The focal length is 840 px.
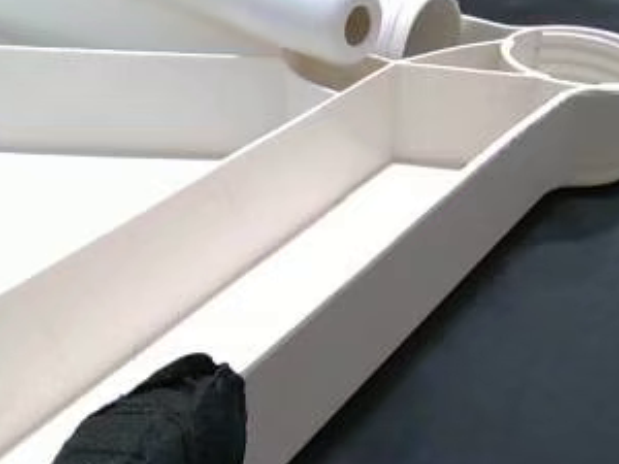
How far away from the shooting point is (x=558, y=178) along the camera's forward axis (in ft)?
0.907

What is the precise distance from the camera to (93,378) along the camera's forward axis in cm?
20.2

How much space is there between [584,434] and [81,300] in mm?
120

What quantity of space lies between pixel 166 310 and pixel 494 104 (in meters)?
0.132

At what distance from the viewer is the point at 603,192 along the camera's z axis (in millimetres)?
283

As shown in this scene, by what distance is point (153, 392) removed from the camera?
0.090 m

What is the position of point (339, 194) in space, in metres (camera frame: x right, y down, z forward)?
(0.010, -0.012, 0.273)

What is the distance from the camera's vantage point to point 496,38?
1.070 ft

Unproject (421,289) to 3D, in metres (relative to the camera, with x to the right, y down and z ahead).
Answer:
(0.029, 0.015, 0.213)

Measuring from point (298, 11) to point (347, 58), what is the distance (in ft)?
0.070

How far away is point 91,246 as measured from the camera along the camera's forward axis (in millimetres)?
191

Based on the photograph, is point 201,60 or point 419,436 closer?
point 419,436

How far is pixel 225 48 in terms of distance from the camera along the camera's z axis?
0.316m

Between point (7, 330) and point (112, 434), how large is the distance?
0.345 ft

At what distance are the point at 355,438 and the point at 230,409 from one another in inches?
3.91

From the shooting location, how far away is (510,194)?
0.246 metres

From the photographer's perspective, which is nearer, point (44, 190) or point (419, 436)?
point (419, 436)

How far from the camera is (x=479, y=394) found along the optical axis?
7.94 inches

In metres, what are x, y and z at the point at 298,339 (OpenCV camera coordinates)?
(-0.002, 0.022, 0.169)

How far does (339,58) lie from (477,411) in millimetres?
133

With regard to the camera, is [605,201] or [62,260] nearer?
[62,260]
